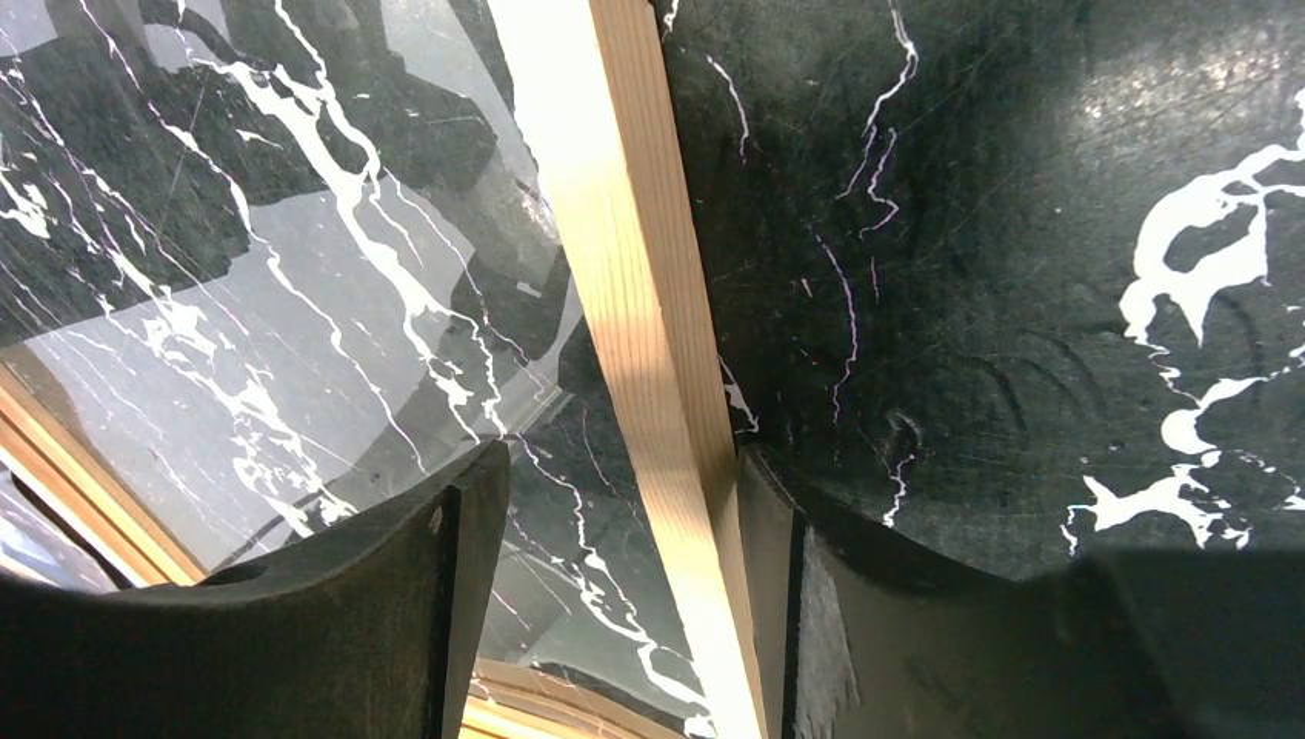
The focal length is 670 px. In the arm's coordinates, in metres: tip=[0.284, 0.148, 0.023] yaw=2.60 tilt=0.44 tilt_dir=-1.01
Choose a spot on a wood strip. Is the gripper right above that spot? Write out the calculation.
Wood strip: pixel (70, 473)
Where the gripper would land: (638, 421)
Offset right in the image: about -0.280 m
Offset up in the image: about -0.118 m
Image right, in the arm's axes = (cos(yaw), sin(yaw)) = (cos(2.60), sin(2.60)) = (-0.857, 0.516)
Image up, in the arm's axes = (-sin(yaw), cos(yaw)) = (-0.516, -0.857)
Move = offset right * image right + offset up * image up = -0.280 * (-0.857, 0.516) + (-0.118) * (-0.516, -0.857) = (0.301, -0.043) m
Goal = tip + move = (0.284, 0.148) + (0.301, -0.043) = (0.585, 0.105) m
Length of the move = sqrt(0.301^2 + (-0.043)^2) = 0.304 m
Lined up (within 0.02 m)? 0.304 >= 0.02, so no
